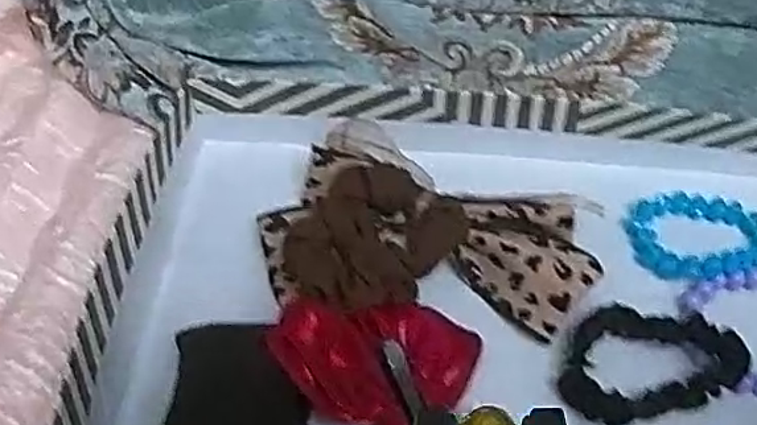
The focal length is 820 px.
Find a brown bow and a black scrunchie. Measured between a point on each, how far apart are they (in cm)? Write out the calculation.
Brown bow: pixel (371, 227), depth ≈ 30.2 cm
Black scrunchie: pixel (724, 358), depth ≈ 29.5 cm
Gap across the image ≈ 14.1 cm
Depth gap = 30.2 − 29.5 = 0.7 cm
Straight-line distance = √(gap across the image² + depth gap²) = √(14.1² + 0.7²) = 14.1 cm
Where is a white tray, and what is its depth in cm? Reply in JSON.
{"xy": [231, 144], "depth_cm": 36.6}
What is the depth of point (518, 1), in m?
0.42
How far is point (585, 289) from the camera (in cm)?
31.4
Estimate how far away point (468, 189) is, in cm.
36.4
